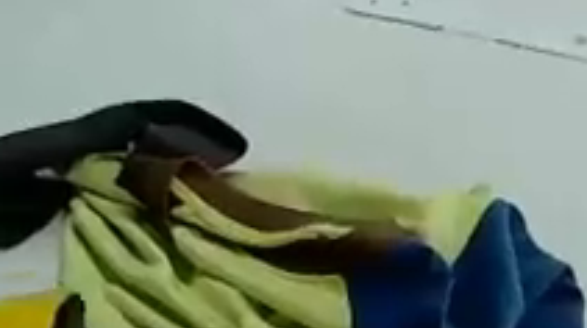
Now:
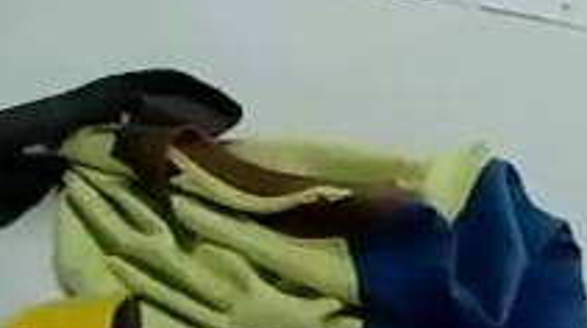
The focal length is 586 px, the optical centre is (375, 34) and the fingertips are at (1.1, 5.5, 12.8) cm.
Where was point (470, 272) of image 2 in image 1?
[463, 315]
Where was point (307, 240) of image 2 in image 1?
[304, 276]
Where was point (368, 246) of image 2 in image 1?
[364, 284]
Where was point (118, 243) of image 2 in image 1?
[119, 271]
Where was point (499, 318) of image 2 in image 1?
out of view
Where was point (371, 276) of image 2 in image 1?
[365, 316]
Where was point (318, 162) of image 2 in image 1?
[320, 198]
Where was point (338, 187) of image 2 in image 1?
[338, 224]
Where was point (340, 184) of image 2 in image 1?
[341, 222]
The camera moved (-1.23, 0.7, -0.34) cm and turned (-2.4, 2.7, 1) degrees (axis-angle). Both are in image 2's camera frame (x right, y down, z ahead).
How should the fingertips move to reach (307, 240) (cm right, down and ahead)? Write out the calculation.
Match in image 1: (304, 276)
Lens distortion: significant, but it mostly cancels in the depth
Corrected for the turn = (304, 276) rotated by (2.4, -2.7, -1) degrees = (281, 251)
Disparity in x = 281 - 307 = -26 px
Pixels from centre = 281 - 375 = -94 px
Depth = (focal length × move right - pixels from centre × move ahead) / disparity = (586 × (-1.23) - (-94) × (-0.34)) / (-26) = (-720.78 - 31.96) / (-26) = -752.74 / (-26) = 29.0 cm
Right of the camera ≈ -3.5 cm
Down from the camera ≈ 10.7 cm
From the fingertips = (right, down, depth) - fingertips = (-3.5, 10.7, 29.0) - (1.1, 5.5, 12.8) = (-4.6, 5.2, 16.2) cm
Between the fingers? no
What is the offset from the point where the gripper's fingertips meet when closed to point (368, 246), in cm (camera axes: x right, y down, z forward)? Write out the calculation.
Match in image 1: (364, 284)
Lens distortion: significant, but it mostly cancels in the depth
Corrected for the turn = (364, 284) rotated by (2.4, -2.7, -1) degrees = (341, 256)
Disparity in x = 341 - 368 = -27 px
Pixels from centre = 341 - 375 = -34 px
Depth = (focal length × move right - pixels from centre × move ahead) / disparity = (586 × (-1.23) - (-34) × (-0.34)) / (-27) = (-720.78 - 11.56) / (-27) = -732.34 / (-27) = 27.1 cm
Right of the camera ≈ -0.3 cm
Down from the camera ≈ 10.3 cm
From the fingertips = (right, down, depth) - fingertips = (-0.3, 10.3, 27.1) - (1.1, 5.5, 12.8) = (-1.4, 4.8, 14.3) cm
Between the fingers? no
